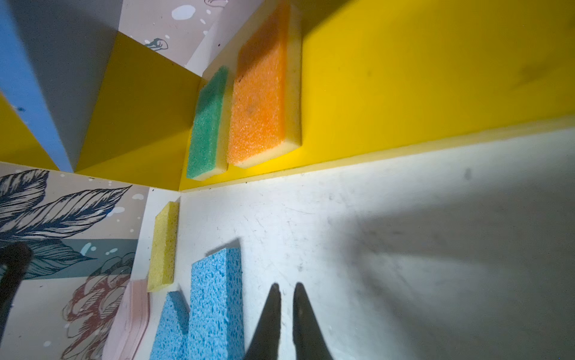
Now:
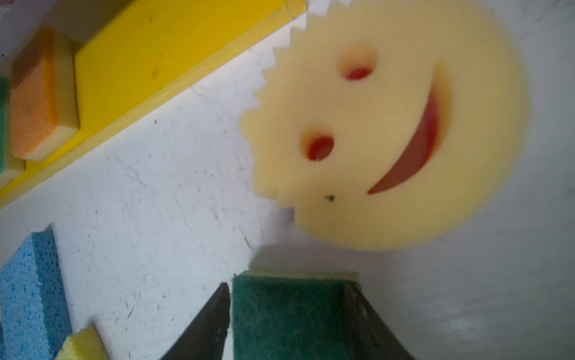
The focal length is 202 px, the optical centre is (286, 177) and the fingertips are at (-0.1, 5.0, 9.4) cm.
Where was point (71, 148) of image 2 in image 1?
[284, 168]
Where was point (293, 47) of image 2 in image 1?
out of view
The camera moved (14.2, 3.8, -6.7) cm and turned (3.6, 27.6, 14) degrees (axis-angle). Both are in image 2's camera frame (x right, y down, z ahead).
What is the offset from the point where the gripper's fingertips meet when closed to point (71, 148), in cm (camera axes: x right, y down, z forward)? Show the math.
Same point in image 1: (284, 168)
Lens distortion: small
With the camera's turn undone = (284, 168) rotated by (-3.6, -27.6, -14) degrees = (178, 194)
Disparity in x = 178 - 71 = 107 px
Pixels from centre = 178 - 286 = -108 px
Depth = (focal length * move right - pixels from centre * move ahead) / disparity = (202 * 14.2 - (-108) * (-6.7)) / 107 = (2868.4 - 723.6) / 107 = 2144.8 / 107 = 20.0 cm
Right of the camera ≈ -21.5 cm
Down from the camera ≈ -2.7 cm
From the fingertips = (right, down, depth) - fingertips = (-21.5, -2.7, 20.0) - (-0.1, 5.0, 9.4) = (-21.4, -7.7, 10.6) cm
If I closed now, would that point be between the fingertips? no
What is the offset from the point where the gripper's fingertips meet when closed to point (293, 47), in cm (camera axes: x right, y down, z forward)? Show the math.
Same point in image 1: out of view, so can't triangulate
Estimated depth ≈ 9.2 cm
Right of the camera ≈ 0.3 cm
Down from the camera ≈ -5.5 cm
From the fingertips = (right, down, depth) - fingertips = (0.3, -5.5, 9.2) - (-0.1, 5.0, 9.4) = (0.4, -10.5, -0.2) cm
If I closed now, would that point be between the fingertips? no
